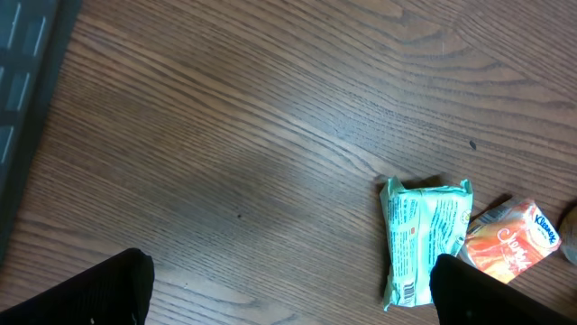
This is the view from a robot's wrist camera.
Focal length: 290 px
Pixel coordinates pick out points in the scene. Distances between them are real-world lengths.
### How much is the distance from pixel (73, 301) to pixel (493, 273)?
Around 297 mm.

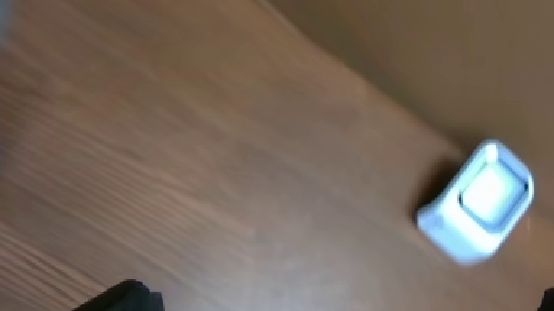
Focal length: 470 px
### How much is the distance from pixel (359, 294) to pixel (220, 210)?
Around 183 mm.

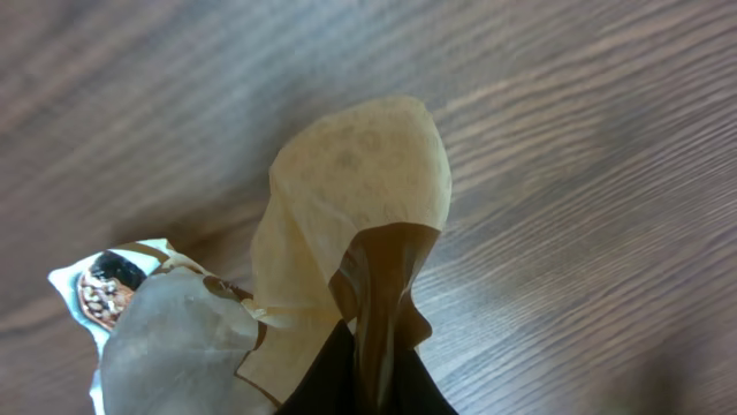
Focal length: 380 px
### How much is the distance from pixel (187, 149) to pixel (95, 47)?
Around 62 mm.

